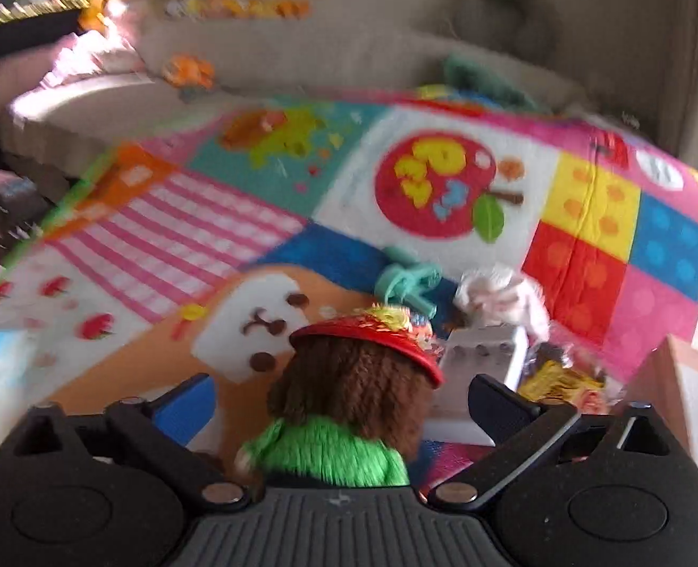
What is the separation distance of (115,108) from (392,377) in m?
1.198

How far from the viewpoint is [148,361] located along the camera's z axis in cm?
22.4

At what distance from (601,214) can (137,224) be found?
45.7cm

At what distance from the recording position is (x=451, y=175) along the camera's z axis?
0.364m

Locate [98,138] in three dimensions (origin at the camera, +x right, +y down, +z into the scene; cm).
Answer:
(-61.6, -35.9, 79.2)

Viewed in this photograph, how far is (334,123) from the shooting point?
0.417m

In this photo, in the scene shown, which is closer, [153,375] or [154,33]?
[153,375]

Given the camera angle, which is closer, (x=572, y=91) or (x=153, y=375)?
(x=153, y=375)

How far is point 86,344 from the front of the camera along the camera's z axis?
0.228m

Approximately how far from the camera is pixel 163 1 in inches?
51.79

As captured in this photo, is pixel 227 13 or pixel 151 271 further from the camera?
pixel 227 13

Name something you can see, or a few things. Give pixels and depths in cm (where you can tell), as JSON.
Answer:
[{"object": "teal toy", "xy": [406, 280], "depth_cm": 27.8}, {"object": "pink open box", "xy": [696, 403]}, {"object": "small grey box", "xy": [483, 355], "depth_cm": 22.0}, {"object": "yellow snack packet", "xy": [557, 381], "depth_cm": 20.3}, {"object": "yarn doll", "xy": [355, 403], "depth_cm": 15.9}]

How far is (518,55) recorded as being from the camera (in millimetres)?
879

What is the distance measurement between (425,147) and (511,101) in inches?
20.05

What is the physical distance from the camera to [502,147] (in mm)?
365

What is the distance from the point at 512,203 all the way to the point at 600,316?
0.132 meters

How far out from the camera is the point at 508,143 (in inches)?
14.44

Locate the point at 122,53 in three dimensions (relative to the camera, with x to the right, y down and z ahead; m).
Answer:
(-1.000, -1.023, 1.331)
